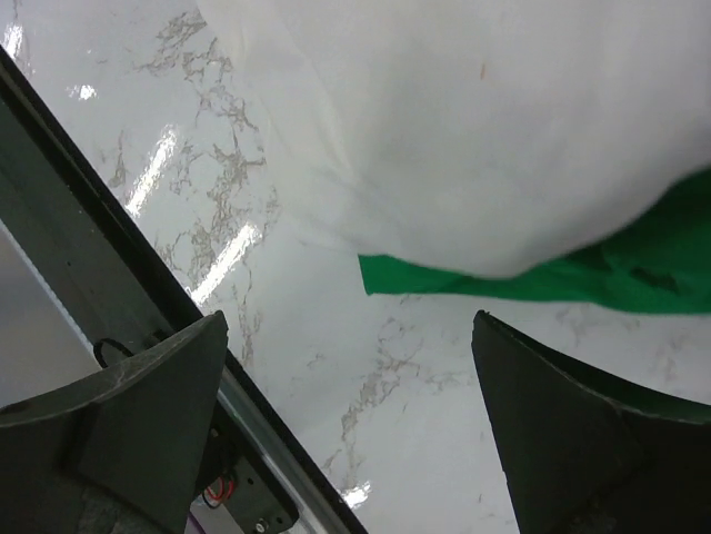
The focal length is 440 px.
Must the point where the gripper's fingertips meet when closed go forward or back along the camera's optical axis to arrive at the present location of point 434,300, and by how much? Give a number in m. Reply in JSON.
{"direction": "forward", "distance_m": 0.102}

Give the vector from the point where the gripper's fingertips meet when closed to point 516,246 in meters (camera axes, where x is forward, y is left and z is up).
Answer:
(-0.047, -0.040, 0.026)

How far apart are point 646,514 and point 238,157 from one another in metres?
0.276

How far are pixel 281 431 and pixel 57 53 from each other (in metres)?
0.348

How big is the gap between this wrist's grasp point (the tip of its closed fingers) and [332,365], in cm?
15.8

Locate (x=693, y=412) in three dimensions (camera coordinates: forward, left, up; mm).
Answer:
(71, -56, -24)

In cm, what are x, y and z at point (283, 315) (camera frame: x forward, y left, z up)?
(30.7, 4.9, -3.3)

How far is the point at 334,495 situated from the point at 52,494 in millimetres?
312

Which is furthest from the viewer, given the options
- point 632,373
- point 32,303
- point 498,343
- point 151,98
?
point 32,303

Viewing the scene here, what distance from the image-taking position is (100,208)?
381 millimetres

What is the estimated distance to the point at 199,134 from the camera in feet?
0.972

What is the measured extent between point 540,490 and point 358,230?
10.4 cm

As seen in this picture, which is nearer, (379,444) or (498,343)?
(498,343)

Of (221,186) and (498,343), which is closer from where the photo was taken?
(498,343)

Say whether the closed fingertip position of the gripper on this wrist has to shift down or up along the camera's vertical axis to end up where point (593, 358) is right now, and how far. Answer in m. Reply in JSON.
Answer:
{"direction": "down", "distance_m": 0.025}

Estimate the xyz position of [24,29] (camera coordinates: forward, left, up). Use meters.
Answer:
(0.350, 0.266, 0.193)

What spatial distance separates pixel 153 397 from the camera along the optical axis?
0.317 ft

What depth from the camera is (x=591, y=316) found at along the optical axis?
0.215 metres

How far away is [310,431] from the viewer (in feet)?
1.077

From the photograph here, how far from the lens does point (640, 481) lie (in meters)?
0.063

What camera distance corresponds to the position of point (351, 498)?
0.328 meters

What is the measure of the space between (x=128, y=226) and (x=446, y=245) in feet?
1.059

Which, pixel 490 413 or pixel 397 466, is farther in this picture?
pixel 397 466

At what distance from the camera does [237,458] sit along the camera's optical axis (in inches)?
14.17

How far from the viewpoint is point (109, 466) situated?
0.079 metres

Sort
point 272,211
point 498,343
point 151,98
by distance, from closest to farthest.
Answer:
point 498,343
point 272,211
point 151,98

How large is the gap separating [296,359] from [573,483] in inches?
9.74
